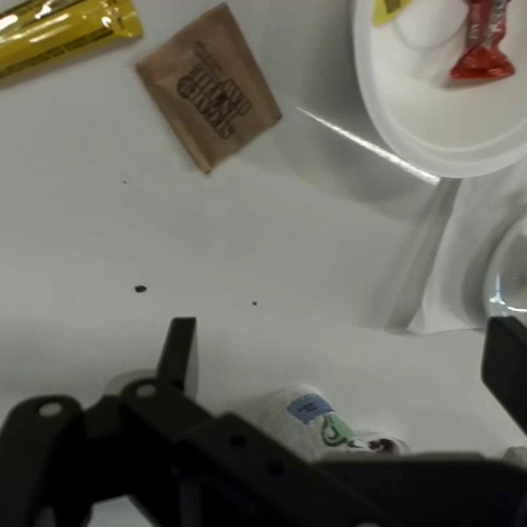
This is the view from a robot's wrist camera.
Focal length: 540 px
gripper aperture needed for the brown sachet? 5.2 cm
Can you measure the round white bowl at pixel (x=415, y=147) to the brown sachet at pixel (x=210, y=91)? 10.0 cm
